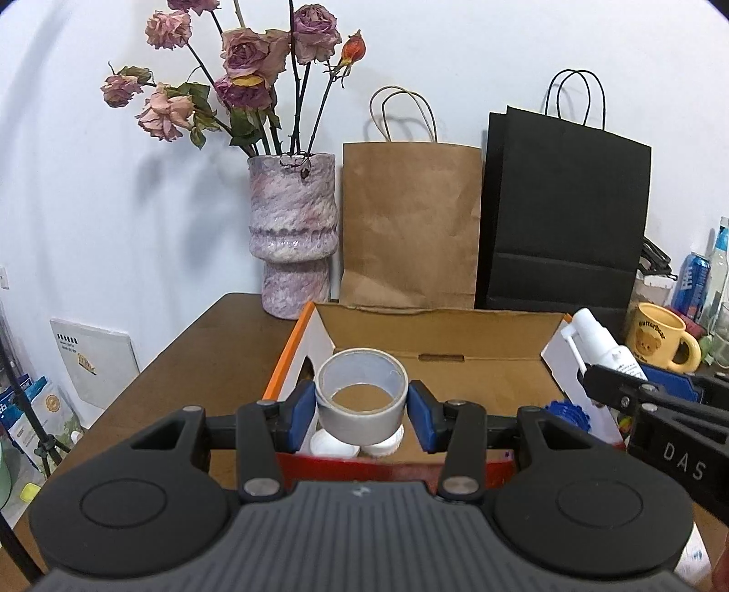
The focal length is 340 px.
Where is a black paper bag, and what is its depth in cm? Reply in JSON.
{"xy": [565, 188], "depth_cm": 38.2}
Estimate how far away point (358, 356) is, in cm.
16.8
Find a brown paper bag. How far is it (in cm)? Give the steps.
Position in the image: (411, 198)
Endpoints: (342, 195), (480, 199)
Apparent span = sqrt((480 - 342)**2 + (199 - 195)**2) = 138 px
Real span ~ 20.4 cm
Distance = focal length * real span / apparent span = 340 * 20.4 / 138 = 50.3 cm
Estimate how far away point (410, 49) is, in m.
0.420
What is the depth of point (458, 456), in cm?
7.1
